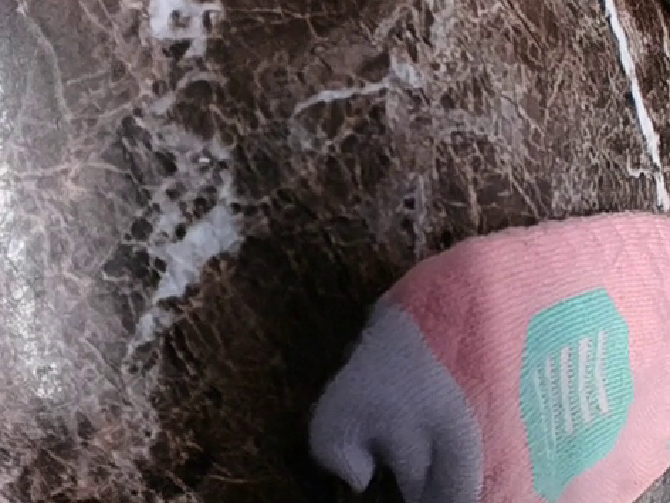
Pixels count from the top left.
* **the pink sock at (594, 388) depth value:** 0.097 meters
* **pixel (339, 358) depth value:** 0.090 meters
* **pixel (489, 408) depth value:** 0.084 meters
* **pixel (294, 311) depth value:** 0.086 meters
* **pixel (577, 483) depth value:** 0.097 meters
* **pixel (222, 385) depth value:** 0.083 meters
